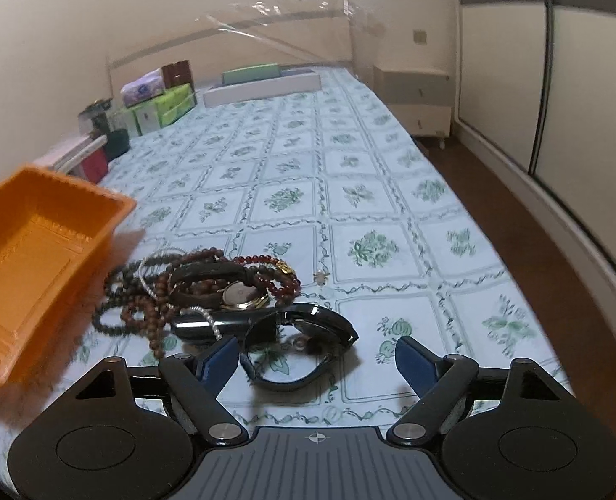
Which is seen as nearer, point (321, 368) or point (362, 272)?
point (321, 368)

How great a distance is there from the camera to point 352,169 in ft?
1.351

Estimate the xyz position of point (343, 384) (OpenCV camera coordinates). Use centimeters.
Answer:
(2.1, 8.1, 17.5)

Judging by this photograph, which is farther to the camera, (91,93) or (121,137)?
(91,93)

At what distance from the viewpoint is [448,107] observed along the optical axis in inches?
61.16

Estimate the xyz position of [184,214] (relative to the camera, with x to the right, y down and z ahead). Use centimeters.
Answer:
(-15.3, -4.5, 36.7)

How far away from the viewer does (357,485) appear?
0.134 ft

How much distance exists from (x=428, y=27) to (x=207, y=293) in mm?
2107

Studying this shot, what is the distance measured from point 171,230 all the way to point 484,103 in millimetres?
1773

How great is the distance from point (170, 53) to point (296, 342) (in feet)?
6.785

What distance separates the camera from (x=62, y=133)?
123.1 centimetres

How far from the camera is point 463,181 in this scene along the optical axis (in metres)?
1.387

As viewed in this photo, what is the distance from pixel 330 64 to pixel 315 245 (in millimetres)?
1731

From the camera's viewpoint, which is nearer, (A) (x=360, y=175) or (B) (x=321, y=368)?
(B) (x=321, y=368)

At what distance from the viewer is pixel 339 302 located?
230 mm

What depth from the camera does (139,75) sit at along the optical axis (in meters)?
1.608

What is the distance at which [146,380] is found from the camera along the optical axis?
0.078 metres

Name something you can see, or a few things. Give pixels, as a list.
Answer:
- bead bracelets (183, 285)
